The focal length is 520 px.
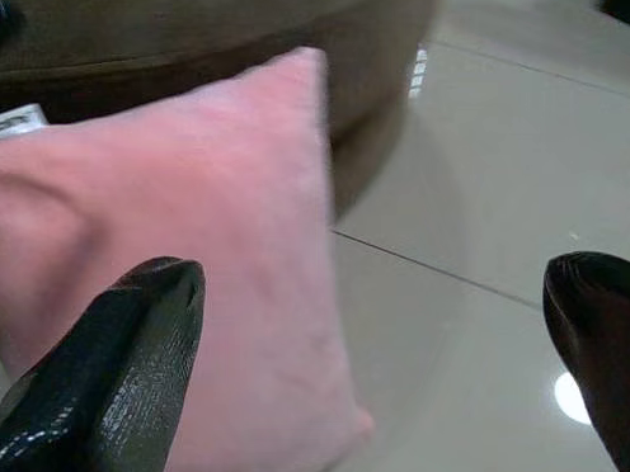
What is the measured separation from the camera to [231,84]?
347mm

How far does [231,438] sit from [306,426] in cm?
7.0

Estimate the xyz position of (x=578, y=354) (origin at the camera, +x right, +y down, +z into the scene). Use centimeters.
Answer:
(4.7, 2.1, 9.1)

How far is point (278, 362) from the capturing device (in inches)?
14.30

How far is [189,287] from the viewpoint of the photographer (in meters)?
0.10

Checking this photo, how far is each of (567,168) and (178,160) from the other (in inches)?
28.09

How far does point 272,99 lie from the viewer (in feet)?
1.14

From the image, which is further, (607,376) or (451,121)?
(451,121)

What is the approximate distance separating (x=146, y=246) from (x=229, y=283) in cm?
5.5

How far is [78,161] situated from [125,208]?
3.6 centimetres

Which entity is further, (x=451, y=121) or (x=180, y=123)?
(x=451, y=121)

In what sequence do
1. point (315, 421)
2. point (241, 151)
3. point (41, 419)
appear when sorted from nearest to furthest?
point (41, 419) → point (241, 151) → point (315, 421)

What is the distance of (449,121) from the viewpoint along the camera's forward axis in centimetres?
88.4

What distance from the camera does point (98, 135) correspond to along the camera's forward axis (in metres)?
0.30

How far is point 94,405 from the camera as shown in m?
0.06

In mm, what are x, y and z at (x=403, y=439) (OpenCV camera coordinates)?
(91, 212, 540)

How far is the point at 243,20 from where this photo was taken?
36.2 cm
